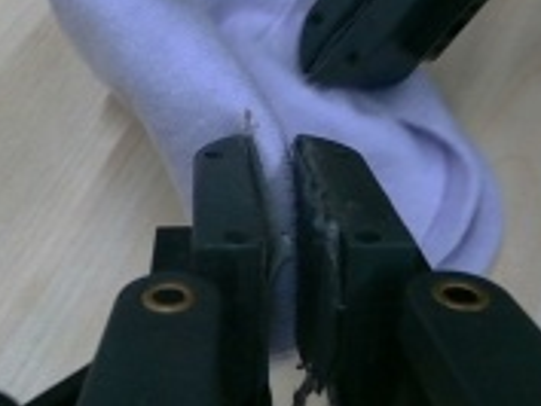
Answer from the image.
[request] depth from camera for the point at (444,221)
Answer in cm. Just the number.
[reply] 12.9
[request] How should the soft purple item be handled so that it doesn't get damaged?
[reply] Grip it gently and lift it slowly so that it doesn't snag or stretch.
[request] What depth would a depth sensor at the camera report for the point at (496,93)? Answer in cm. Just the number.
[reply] 17.5
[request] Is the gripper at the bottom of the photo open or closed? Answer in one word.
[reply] Closed
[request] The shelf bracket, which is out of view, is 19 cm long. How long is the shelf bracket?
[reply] 19 cm
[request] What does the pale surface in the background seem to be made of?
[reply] It seems to be made of light-coloured wood.
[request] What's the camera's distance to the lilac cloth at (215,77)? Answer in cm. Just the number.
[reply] 9.4
